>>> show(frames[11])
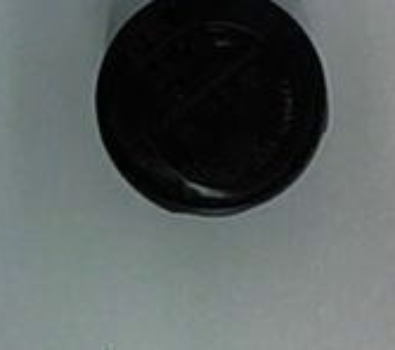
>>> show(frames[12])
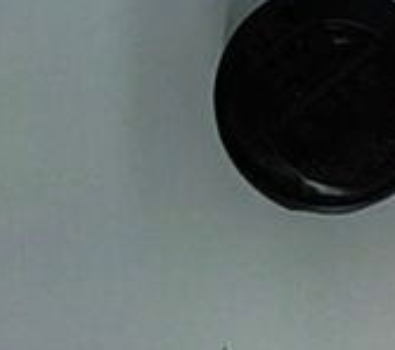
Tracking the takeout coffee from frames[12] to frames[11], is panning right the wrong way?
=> Yes
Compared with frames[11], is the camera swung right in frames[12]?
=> No
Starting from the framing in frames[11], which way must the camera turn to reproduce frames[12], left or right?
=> Left
